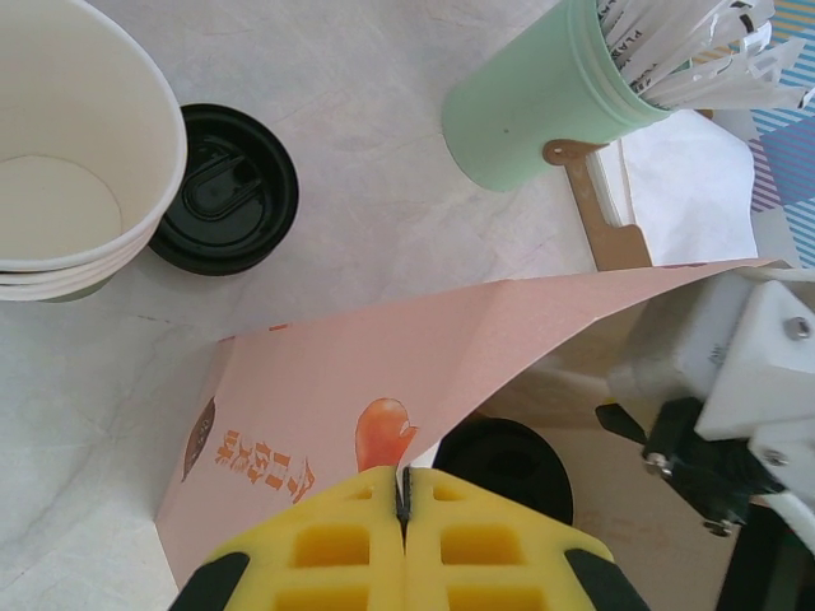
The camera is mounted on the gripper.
Query: Taking the mug at pixel (529, 107) as zero, is the gripper's sideways error toward the camera's right or left?
Result: left
Query: Would pushing the mug at pixel (529, 107) toward the gripper mean moving it leftward in the camera's view?
Result: yes
